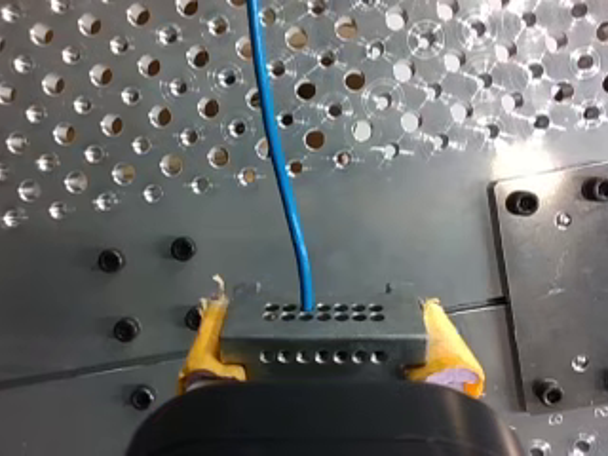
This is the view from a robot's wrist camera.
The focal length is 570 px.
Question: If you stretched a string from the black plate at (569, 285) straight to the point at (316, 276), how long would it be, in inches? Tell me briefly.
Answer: The distance from the black plate at (569, 285) to the point at (316, 276) is 4.1 inches.

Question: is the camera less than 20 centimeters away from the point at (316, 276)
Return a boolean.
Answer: False

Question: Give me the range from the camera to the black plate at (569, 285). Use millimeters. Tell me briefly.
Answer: The black plate at (569, 285) has a depth from the camera of 231 millimeters.

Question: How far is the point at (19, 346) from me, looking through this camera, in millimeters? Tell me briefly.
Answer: Along the camera's viewing axis, the point at (19, 346) is 248 millimeters out.

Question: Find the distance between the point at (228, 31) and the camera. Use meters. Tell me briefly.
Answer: Measured from the camera, the point at (228, 31) is 0.231 meters away.

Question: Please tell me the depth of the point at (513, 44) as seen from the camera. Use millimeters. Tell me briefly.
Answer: The depth of the point at (513, 44) is 227 millimeters.

